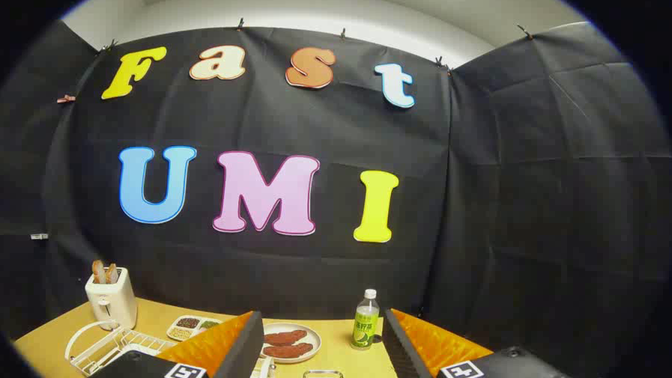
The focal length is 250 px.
Question: Distance of the white plate @ (312, 340) from camera < 30 inches?
Answer: Yes

Question: Report the depth value at pixel (531, 183). [inches] Tell me briefly.
Answer: Looking through the camera, pixel (531, 183) is about 26.1 inches away.

Question: In this photo, does the green-labelled bottle @ (366, 319) lie less than 40 inches from the point the shot was taken from?
Answer: Yes

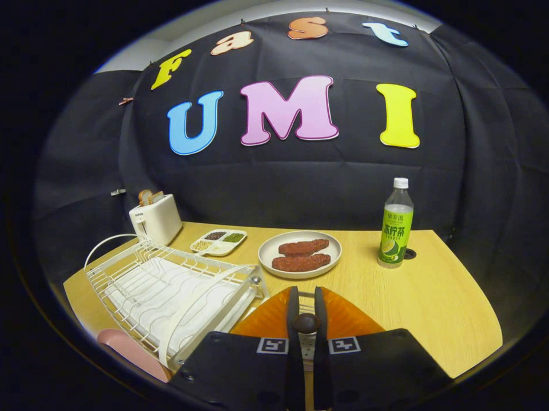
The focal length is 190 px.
Question: Distance of the toaster @ (158, 220) from camera < 40 inches?
Answer: Yes

Question: Report the depth value at the white plate @ (269, 258). [inches] Tell me briefly.
Answer: Looking through the camera, the white plate @ (269, 258) is about 16.8 inches away.

Question: In this photo, does the wooden table @ (430, 296) lie less than 20 inches from the point the shot was taken from?
Answer: Yes

